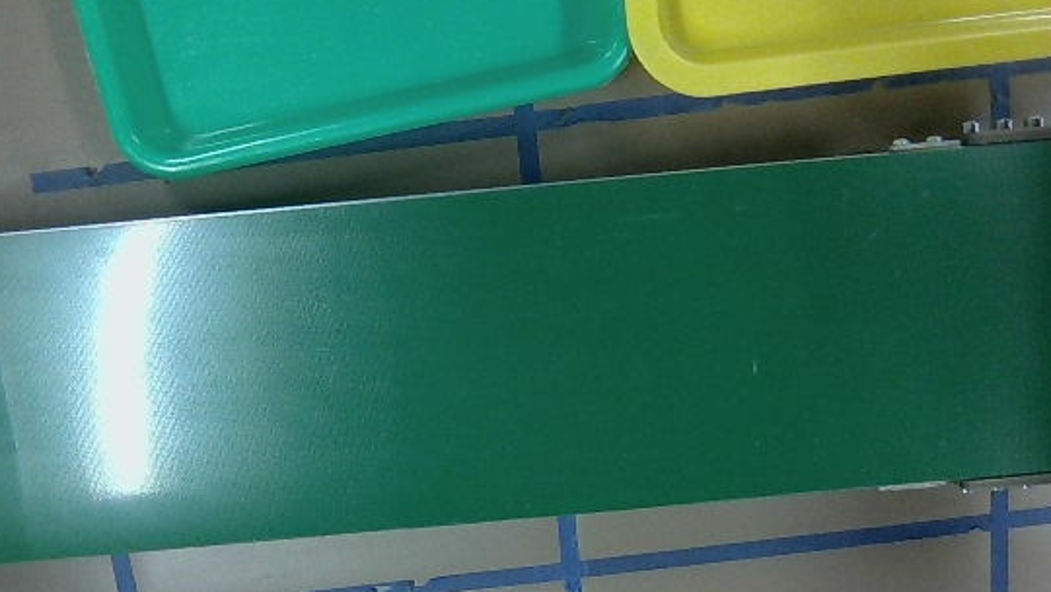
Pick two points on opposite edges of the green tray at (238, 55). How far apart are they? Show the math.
Actual size ≈ 24.6 cm
Edge pixels: (92, 58), (625, 58)
Size in the image = 625 - 92 = 533 px
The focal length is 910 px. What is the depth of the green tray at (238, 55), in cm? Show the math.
Distance = focal length * actual size / size in the image = 910 * 24.6 / 533 = 42.0 cm
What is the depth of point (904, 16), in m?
0.44
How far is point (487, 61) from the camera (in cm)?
44.1
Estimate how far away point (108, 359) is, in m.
0.40
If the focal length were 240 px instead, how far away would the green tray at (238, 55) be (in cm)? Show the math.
Distance = focal length * actual size / size in the image = 240 * 24.6 / 533 = 11.1 cm
